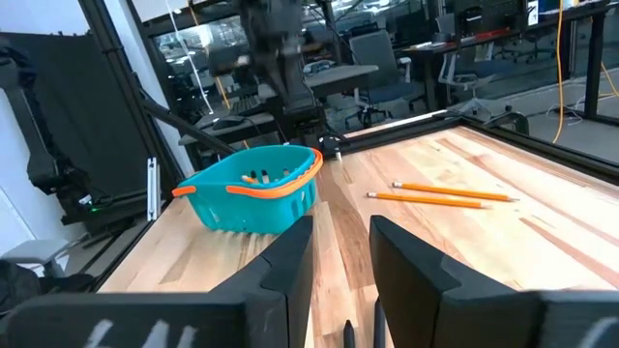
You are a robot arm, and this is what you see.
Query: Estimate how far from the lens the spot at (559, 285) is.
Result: I'd say 0.295 meters.
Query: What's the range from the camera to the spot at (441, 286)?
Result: The camera is 0.061 meters from the spot at (441, 286).
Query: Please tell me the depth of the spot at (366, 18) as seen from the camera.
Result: The depth is 3.351 meters.
